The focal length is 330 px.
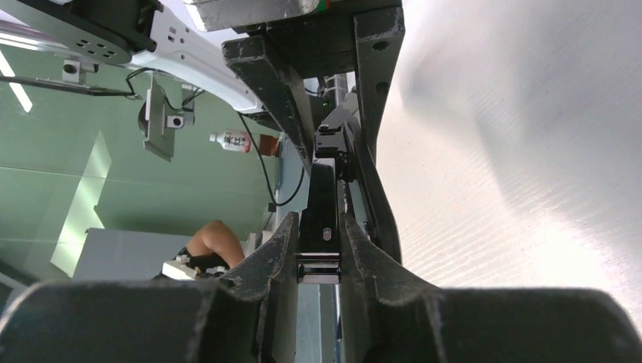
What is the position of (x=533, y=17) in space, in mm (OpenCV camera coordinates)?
(135, -107, 208)

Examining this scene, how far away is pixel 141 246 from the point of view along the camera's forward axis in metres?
2.012

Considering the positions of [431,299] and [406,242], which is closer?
[431,299]

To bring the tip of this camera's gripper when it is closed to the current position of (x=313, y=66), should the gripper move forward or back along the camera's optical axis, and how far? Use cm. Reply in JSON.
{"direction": "forward", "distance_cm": 5.5}

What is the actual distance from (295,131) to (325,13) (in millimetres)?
75

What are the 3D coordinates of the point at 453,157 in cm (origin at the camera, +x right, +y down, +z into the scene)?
(10.5, -2.0, 26.5)

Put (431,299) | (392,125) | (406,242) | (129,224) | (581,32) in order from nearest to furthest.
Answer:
(431,299) < (581,32) < (406,242) < (392,125) < (129,224)

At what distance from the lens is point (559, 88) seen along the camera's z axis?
18.5 centimetres

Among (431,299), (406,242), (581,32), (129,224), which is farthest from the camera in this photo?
(129,224)

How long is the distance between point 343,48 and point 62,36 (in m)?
0.284

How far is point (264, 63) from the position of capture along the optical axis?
0.151 meters

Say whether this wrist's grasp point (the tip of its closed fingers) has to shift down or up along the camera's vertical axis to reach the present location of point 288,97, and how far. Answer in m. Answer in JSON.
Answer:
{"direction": "up", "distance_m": 0.064}

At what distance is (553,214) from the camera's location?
0.179 metres

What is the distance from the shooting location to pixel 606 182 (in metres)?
0.156

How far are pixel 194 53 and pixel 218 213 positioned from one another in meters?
1.853

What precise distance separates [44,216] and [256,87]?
247.5 cm

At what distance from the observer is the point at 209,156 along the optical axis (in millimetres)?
1886

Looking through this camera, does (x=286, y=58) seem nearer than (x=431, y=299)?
No

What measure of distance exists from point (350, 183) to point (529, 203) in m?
0.110

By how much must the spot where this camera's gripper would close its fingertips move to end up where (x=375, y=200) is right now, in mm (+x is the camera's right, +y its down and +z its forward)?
(27, -8, 6)

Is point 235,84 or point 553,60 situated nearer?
point 553,60

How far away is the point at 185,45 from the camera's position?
1.246 ft

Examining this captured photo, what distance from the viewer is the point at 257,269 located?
0.272ft

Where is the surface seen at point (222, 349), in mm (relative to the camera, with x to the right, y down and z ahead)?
(-11, 18, 35)

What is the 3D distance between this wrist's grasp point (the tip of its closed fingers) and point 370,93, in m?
0.076

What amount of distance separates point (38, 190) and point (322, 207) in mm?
2384

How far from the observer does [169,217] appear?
6.877 feet
